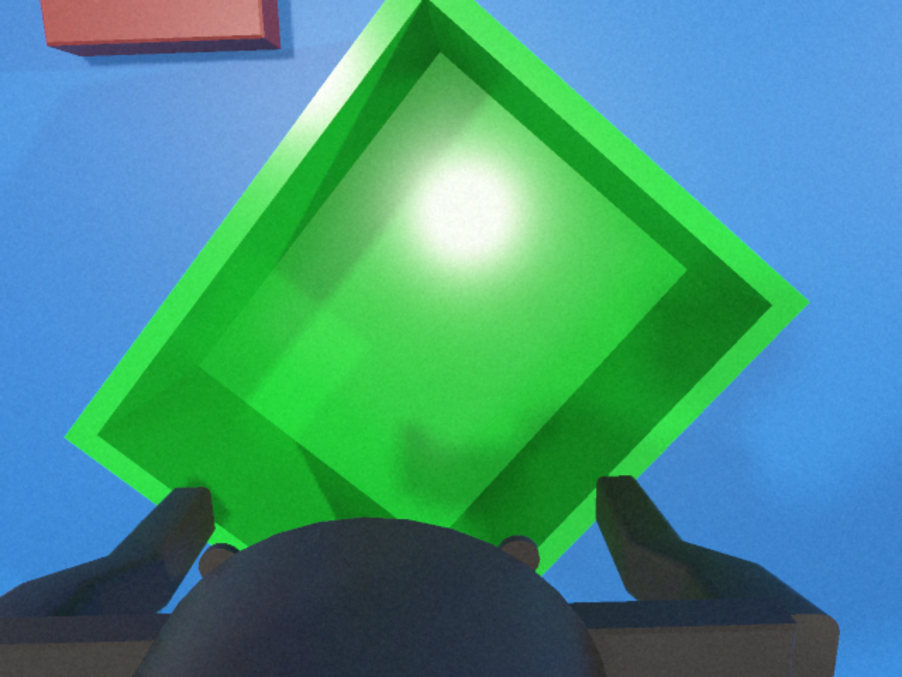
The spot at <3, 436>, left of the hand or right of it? left
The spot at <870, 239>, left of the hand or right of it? right
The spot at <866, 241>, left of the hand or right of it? right
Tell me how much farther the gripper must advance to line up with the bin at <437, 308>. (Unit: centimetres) ~12.1 cm
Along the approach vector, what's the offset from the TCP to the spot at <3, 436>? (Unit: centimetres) ~12.9 cm
